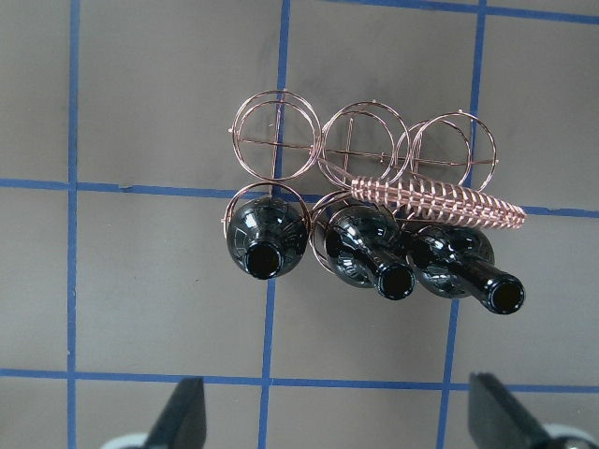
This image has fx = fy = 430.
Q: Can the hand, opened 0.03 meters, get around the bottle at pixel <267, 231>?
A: nope
